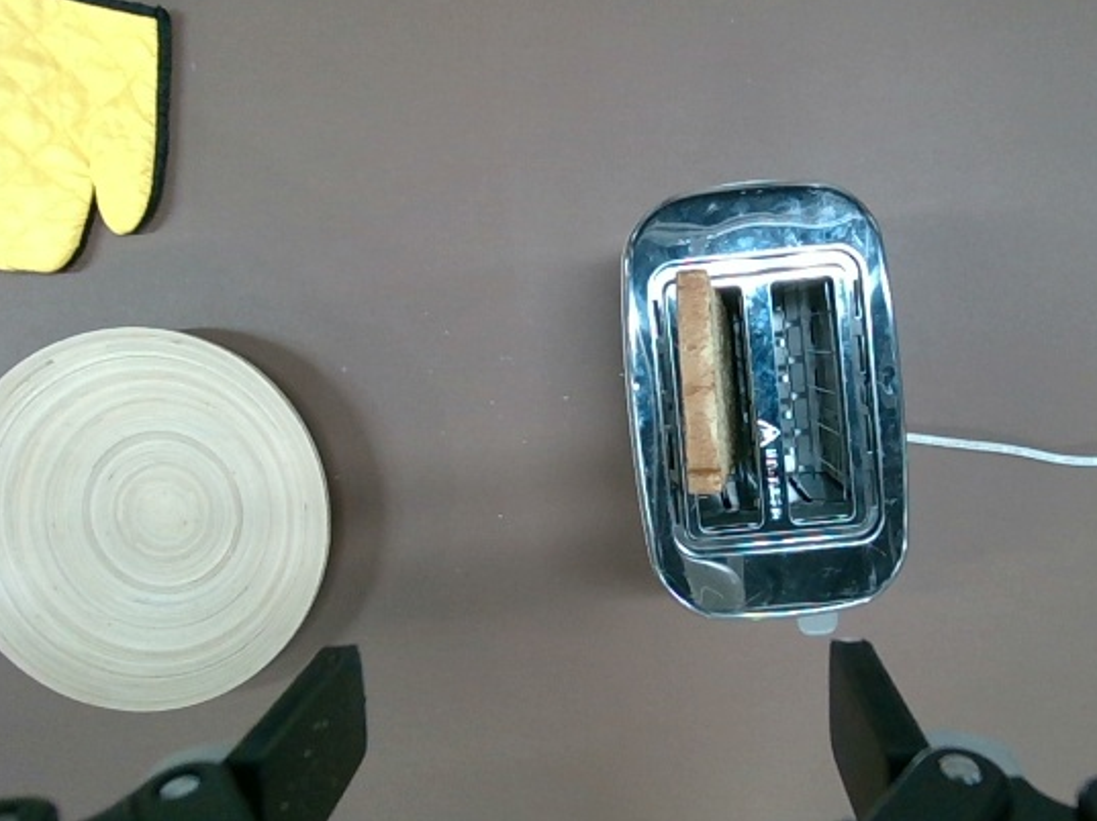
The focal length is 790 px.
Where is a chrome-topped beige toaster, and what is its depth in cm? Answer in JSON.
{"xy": [762, 411], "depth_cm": 44.6}
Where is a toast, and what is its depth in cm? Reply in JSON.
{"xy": [701, 380], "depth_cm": 40.4}
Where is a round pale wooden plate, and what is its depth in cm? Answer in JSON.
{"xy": [146, 511], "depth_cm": 63.5}
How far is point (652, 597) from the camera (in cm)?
63.6
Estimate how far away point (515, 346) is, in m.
0.634
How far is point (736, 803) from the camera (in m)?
0.638
